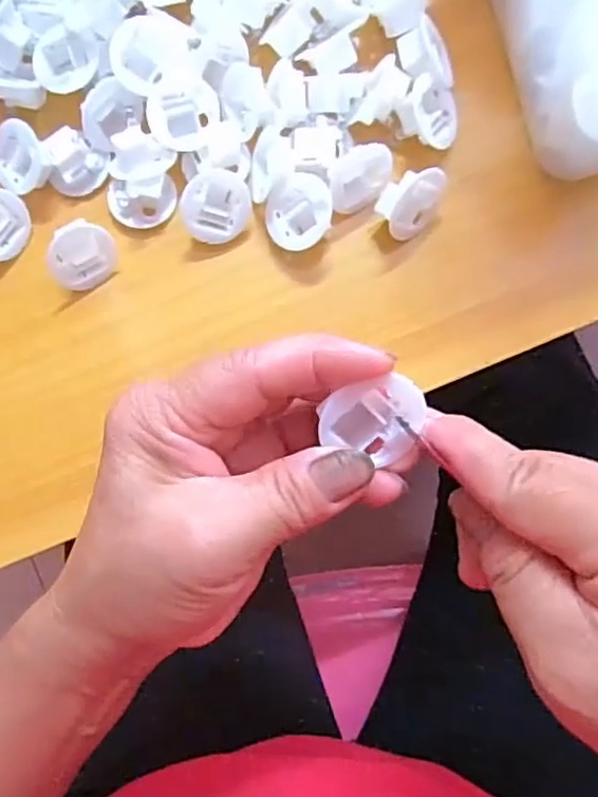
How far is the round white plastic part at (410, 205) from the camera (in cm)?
29.6
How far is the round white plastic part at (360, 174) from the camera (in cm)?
30.0
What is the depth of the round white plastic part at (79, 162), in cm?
31.4
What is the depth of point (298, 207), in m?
0.294
